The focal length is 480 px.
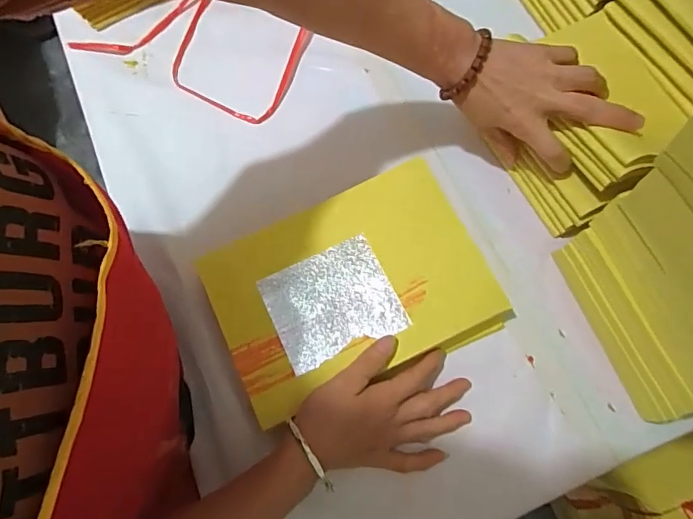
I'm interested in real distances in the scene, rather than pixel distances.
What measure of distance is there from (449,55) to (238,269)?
248 mm

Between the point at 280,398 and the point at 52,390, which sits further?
the point at 280,398

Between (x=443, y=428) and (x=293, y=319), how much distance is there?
15.4 cm

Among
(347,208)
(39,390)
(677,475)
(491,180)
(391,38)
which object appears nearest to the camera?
(39,390)

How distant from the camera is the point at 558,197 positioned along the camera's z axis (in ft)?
1.414

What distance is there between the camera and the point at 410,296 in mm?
407

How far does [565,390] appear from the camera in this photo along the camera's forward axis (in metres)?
0.409

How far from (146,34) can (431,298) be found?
0.455m

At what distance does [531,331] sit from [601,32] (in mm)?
301

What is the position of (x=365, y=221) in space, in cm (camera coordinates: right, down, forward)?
(1.7, -3.4, 43.1)

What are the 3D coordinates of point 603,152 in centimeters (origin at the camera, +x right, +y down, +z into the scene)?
(20.1, -8.4, 37.4)

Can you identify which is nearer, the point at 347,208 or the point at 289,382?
the point at 289,382

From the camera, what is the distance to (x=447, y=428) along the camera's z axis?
0.397 meters

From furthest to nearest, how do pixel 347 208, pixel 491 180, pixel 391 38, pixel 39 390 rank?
pixel 491 180
pixel 347 208
pixel 391 38
pixel 39 390

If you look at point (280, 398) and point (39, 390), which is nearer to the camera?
point (39, 390)

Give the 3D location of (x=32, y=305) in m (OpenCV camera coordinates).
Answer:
(-0.132, 0.019, 0.200)

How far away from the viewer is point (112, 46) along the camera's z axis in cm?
55.9

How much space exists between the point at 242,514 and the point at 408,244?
0.247m

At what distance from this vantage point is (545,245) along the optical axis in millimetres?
453

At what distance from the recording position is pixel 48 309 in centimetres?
20.7

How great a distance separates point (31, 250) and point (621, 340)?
0.420m

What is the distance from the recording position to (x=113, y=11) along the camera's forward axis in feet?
1.880

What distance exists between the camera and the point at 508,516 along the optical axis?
38.1cm
